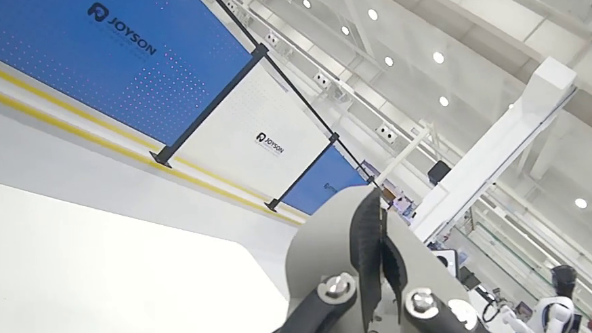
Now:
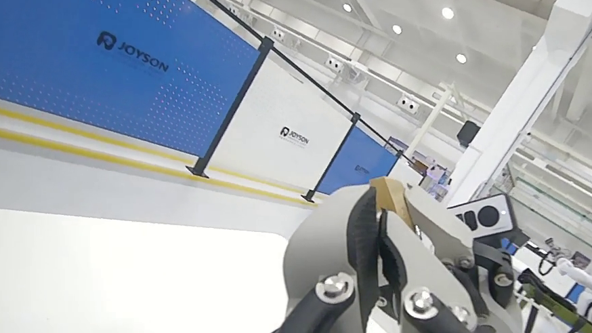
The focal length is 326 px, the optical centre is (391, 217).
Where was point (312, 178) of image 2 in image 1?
[279, 187]
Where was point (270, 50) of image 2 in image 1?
[263, 57]
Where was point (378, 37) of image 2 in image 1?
[369, 64]
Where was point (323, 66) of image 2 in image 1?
[311, 80]
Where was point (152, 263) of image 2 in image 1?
[113, 258]
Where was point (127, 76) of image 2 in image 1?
[110, 51]
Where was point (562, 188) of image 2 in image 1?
[517, 238]
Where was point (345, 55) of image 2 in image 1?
[335, 74]
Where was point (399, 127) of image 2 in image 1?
[375, 153]
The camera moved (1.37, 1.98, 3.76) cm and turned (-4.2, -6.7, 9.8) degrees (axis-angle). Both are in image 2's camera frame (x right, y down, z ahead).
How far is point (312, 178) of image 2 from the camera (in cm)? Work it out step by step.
In image 1: (279, 187)
Lens distortion: small
With the camera's turn undone = (279, 187) rotated by (4.2, 6.7, -9.8) degrees = (314, 180)
Disparity in x = 314 − 312 = 2 px, too small to triangulate
Estimated depth ≈ 372.2 cm
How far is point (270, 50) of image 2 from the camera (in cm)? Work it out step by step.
In image 1: (263, 57)
Lens distortion: small
With the camera's turn undone = (263, 57) rotated by (4.2, 6.7, -9.8) degrees = (275, 55)
Disparity in x = 275 − 270 = 5 px, too small to triangulate
Estimated depth ≈ 239.8 cm
